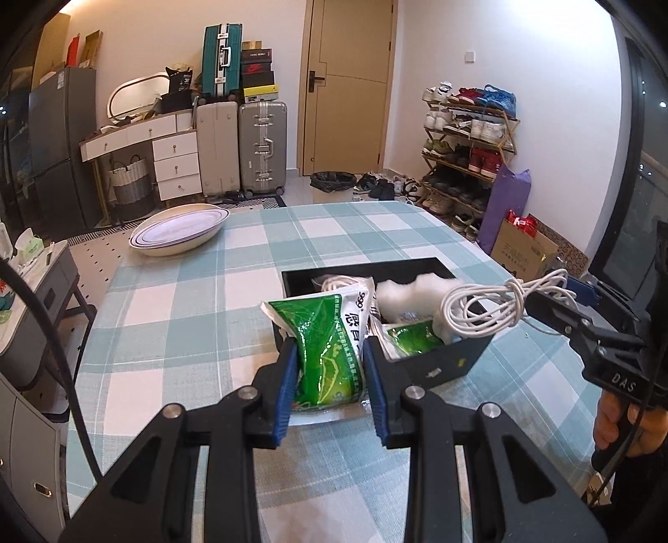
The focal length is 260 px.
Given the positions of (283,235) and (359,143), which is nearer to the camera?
(283,235)

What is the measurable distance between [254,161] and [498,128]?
1.633m

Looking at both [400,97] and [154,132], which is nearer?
[154,132]

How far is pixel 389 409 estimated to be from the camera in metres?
0.072

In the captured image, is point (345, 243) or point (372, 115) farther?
point (372, 115)

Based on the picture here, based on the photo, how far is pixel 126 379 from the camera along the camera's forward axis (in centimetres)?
18.9

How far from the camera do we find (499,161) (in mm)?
1142

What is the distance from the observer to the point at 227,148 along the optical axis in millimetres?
1544

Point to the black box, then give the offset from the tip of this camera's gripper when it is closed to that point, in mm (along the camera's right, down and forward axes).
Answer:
(443, 364), offset (94, 38, 63)

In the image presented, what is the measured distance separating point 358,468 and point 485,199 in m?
1.634

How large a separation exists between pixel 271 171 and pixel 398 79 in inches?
65.41

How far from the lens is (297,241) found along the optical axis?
0.437 meters

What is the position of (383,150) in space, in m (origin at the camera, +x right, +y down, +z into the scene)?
(0.542, -1.363, 2.467)

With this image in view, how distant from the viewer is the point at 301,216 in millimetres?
520

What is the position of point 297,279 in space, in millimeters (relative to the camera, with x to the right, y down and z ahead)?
(-33, 2, 242)

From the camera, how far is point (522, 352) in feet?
0.843

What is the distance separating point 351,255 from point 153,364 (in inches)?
12.74

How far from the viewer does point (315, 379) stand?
0.106 m

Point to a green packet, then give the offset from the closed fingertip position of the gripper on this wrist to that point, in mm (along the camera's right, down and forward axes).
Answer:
(328,347), offset (-2, -2, -14)
